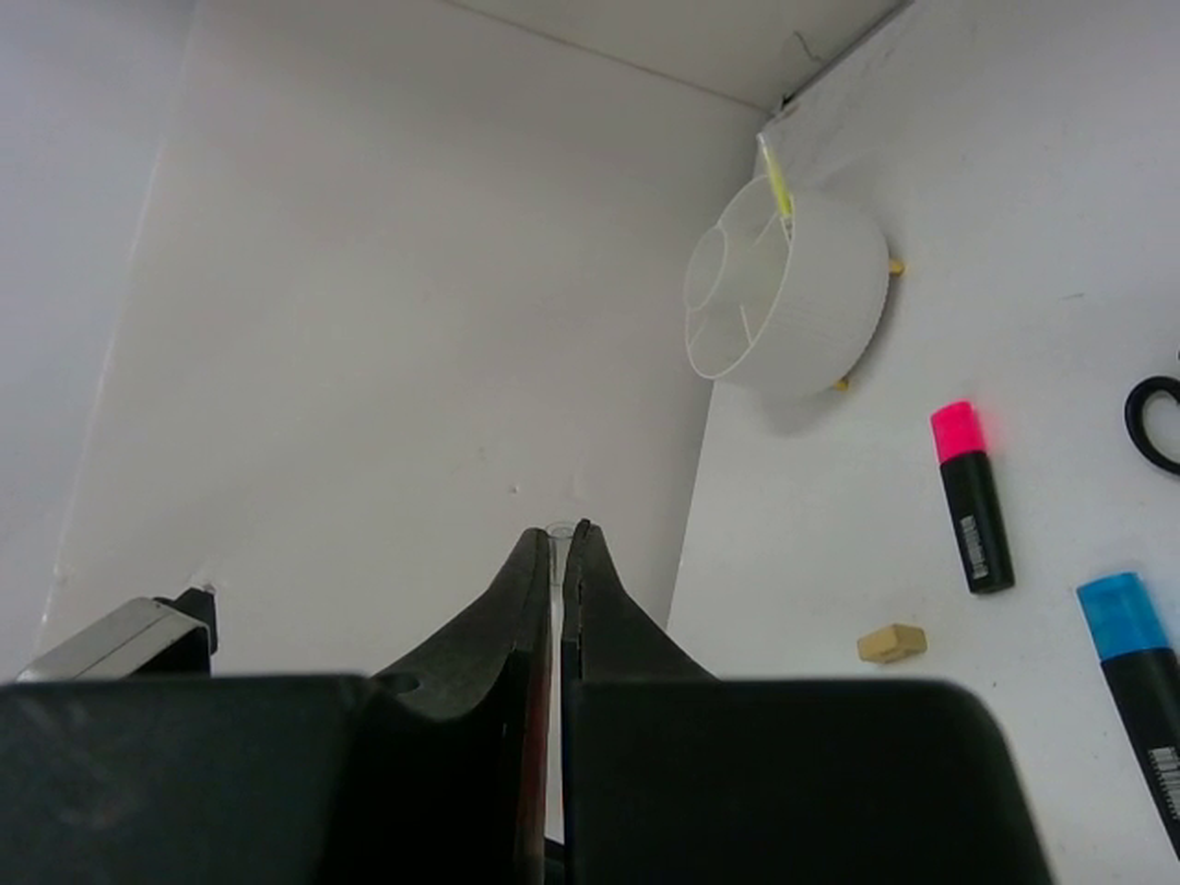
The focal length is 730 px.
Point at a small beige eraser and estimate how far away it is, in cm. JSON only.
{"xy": [891, 644], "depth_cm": 40.2}
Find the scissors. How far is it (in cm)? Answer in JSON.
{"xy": [1149, 391], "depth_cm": 31.0}
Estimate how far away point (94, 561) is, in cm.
62.3
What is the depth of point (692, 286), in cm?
54.0
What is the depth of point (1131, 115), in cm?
35.3
